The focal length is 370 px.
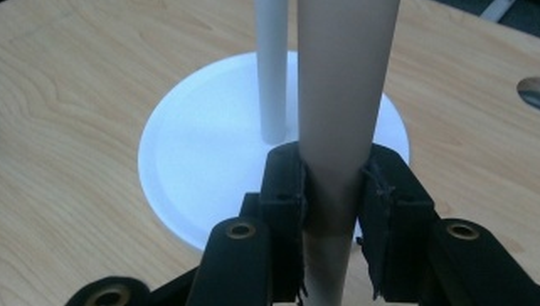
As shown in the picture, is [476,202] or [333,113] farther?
[476,202]

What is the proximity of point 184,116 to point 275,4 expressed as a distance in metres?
0.14

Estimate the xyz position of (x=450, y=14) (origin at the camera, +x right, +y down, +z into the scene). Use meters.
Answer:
(0.202, -0.156, 0.398)

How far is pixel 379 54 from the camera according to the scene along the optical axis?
0.225 feet

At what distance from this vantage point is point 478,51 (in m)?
0.36

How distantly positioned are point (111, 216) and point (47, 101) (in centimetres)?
14.9

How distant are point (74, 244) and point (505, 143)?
13.13 inches

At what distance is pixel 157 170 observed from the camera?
0.28 m

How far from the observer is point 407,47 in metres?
0.37

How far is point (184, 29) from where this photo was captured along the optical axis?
15.88 inches

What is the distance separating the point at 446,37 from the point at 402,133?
160mm

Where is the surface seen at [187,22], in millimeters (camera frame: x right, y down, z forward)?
(-90, -144, 411)

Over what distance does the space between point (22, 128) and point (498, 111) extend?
0.41 m

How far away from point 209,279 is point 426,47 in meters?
0.37

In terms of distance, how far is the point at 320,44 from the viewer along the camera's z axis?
0.07 m

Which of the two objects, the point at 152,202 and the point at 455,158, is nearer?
the point at 152,202

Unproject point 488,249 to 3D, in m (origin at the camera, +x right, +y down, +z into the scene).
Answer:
(0.039, 0.017, 0.063)

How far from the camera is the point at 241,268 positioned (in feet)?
0.20

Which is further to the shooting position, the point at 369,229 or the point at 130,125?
the point at 130,125

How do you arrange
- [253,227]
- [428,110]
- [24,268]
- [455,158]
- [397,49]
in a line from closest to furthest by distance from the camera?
[253,227] → [24,268] → [455,158] → [428,110] → [397,49]

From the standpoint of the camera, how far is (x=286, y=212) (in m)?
0.07

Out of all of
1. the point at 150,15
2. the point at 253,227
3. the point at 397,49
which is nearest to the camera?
the point at 253,227

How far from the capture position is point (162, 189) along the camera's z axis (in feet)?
0.88
